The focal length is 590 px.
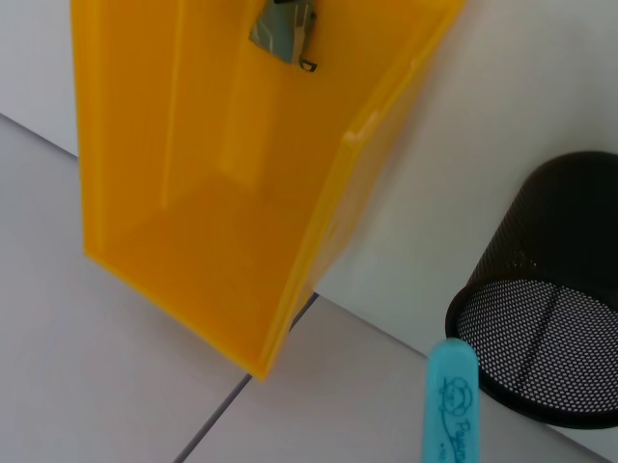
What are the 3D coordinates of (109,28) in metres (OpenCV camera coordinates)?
(-0.083, -0.089, 0.257)

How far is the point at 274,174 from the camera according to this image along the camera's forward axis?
1.335ft

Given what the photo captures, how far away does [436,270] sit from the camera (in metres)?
0.387

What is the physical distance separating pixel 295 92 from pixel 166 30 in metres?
0.093

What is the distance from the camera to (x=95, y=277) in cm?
45.4

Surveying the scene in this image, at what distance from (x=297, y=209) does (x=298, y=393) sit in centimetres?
12.7

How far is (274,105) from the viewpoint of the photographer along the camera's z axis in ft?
1.225

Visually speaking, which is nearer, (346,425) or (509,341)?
(509,341)

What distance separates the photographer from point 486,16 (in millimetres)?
281

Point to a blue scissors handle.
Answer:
(451, 406)

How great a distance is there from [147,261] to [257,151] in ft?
0.347

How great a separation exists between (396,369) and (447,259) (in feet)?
0.334

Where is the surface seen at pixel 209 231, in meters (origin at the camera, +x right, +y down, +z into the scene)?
(-0.062, -0.001, 0.392)

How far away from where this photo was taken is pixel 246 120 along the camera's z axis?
39.2 centimetres

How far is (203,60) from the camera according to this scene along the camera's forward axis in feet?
1.094

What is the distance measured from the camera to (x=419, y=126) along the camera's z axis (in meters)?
0.333

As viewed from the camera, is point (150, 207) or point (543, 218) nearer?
point (543, 218)

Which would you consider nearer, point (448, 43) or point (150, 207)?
point (448, 43)
